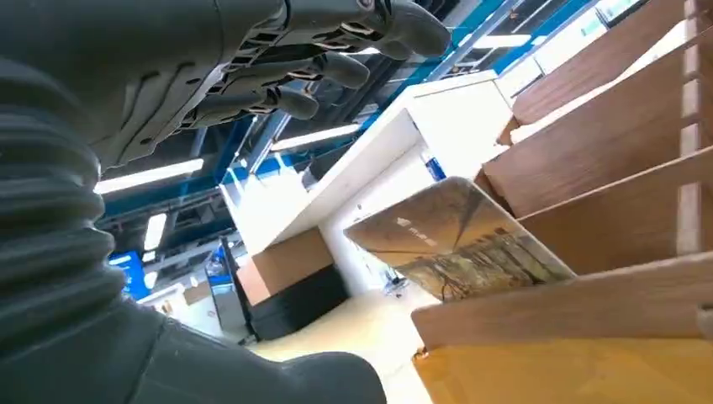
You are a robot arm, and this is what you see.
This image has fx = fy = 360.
Query: Checking: how far is the point at (117, 175) from my camera right now? Roughly is fine.
Result: 11 feet
